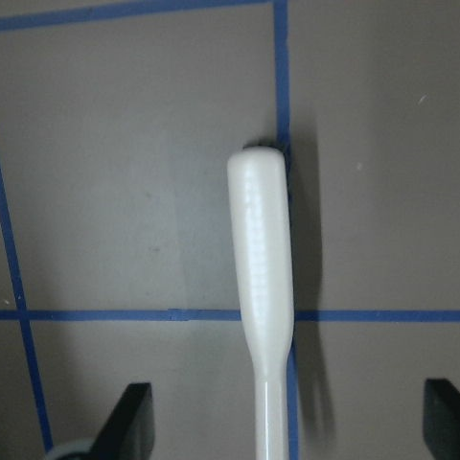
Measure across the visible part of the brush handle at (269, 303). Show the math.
Actual size ≈ 3.6 cm
Endpoints: (240, 306), (292, 302)
Apparent size = √((292 − 240)² + (306 − 302)²) = 52 px
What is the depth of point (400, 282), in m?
0.348
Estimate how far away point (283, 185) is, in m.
0.284
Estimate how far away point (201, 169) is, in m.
0.345
